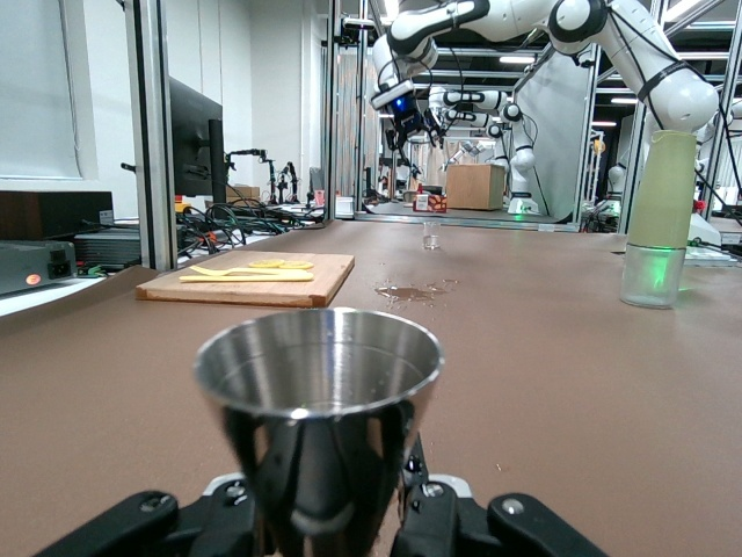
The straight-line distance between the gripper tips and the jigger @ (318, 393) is 5.0cm.
